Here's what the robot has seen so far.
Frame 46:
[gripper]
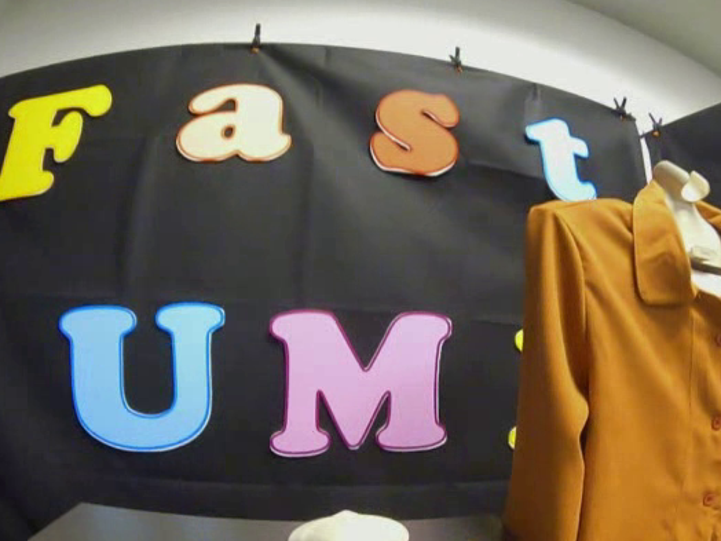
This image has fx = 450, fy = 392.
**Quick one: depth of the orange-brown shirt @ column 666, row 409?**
35 cm

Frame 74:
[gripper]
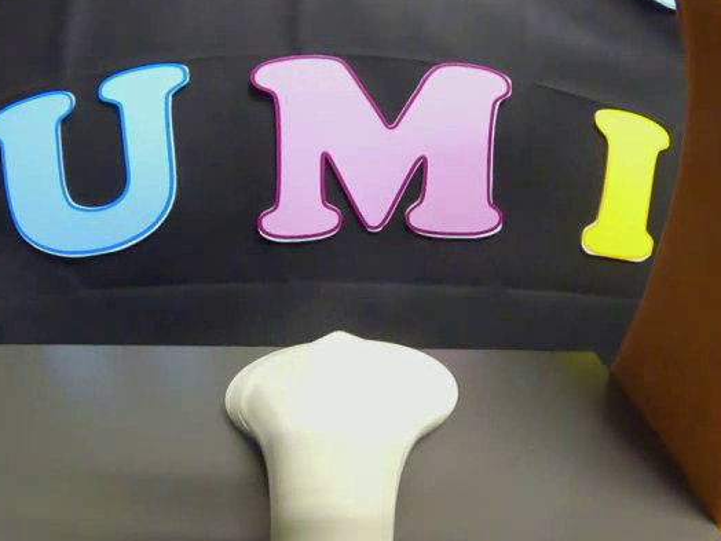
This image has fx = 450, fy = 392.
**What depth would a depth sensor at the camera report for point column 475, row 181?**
65 cm

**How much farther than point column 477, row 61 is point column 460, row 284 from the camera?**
13 cm

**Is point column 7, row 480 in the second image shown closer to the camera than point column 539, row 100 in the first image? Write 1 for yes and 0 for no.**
1

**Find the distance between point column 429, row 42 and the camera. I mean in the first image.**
113 cm

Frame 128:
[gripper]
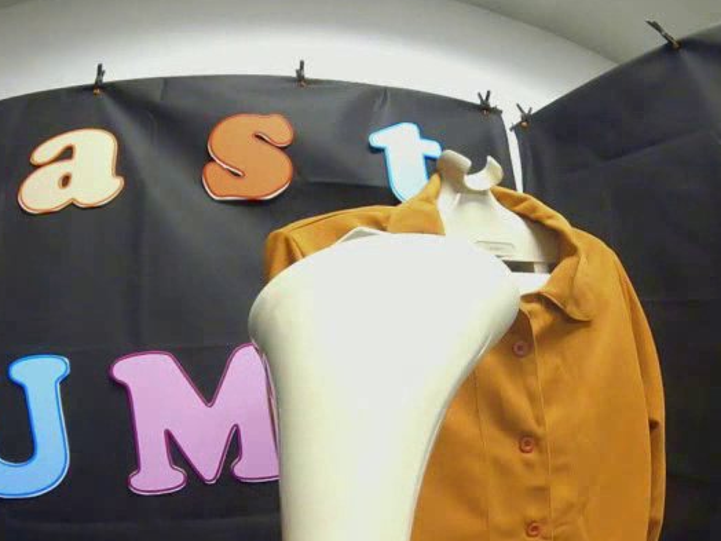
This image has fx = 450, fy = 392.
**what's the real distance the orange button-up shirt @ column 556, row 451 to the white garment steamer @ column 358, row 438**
36 cm

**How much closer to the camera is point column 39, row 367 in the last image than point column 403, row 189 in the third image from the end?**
27 cm

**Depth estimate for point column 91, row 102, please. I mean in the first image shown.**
85 cm

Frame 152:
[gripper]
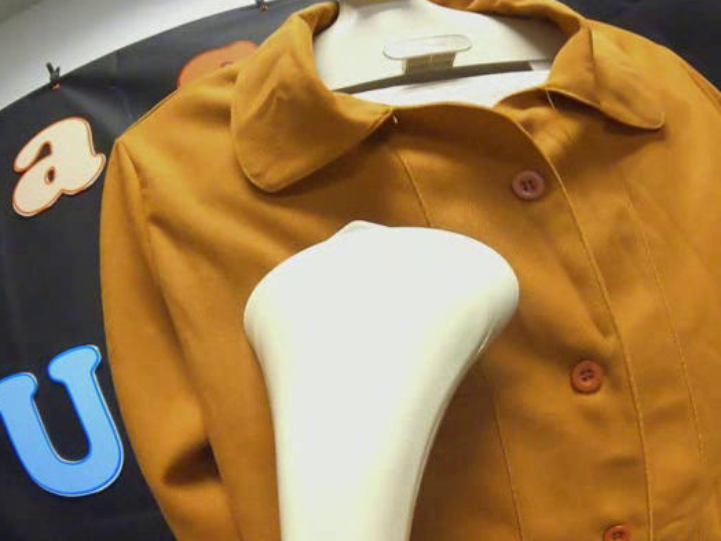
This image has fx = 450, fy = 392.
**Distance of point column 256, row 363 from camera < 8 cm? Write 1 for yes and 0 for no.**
0

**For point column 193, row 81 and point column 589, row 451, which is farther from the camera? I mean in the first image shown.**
point column 193, row 81

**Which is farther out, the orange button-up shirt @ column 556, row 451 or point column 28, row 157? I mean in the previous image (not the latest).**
point column 28, row 157

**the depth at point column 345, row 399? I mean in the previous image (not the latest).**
11 cm

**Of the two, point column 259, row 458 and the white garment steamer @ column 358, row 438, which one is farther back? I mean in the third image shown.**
point column 259, row 458

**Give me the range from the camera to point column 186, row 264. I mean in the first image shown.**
82 cm

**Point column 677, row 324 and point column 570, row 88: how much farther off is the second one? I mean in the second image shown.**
42 cm

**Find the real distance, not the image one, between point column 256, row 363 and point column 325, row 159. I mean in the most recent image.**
11 cm

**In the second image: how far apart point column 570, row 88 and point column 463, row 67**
18 cm

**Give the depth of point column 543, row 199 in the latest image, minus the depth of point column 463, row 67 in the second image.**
-38 cm

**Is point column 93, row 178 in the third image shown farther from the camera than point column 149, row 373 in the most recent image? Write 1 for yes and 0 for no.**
1

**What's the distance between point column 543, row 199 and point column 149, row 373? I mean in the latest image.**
22 cm

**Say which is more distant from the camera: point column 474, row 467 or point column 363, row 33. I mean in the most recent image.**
point column 363, row 33

